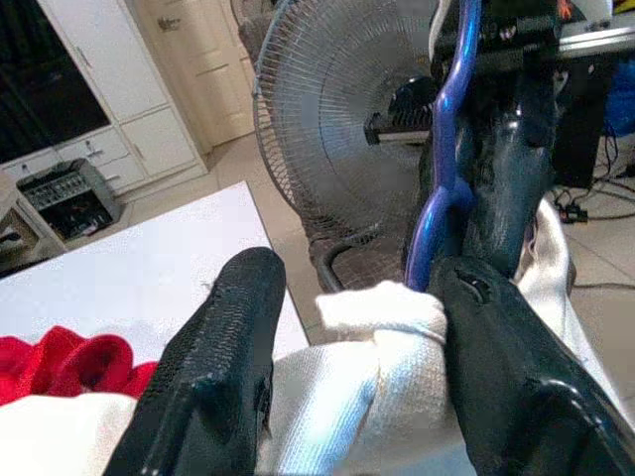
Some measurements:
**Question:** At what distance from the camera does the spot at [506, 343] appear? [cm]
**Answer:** Its depth is about 6.5 centimeters.

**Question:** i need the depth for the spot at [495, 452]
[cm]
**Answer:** It's 6.7 centimeters away.

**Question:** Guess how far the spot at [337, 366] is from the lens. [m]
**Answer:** About 0.080 meters from the camera.

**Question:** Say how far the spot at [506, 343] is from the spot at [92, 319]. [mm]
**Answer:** That's roughly 503 millimeters.

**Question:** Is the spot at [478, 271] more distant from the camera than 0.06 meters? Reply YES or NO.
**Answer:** YES.

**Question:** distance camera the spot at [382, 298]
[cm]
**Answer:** The depth is 8.6 centimeters.

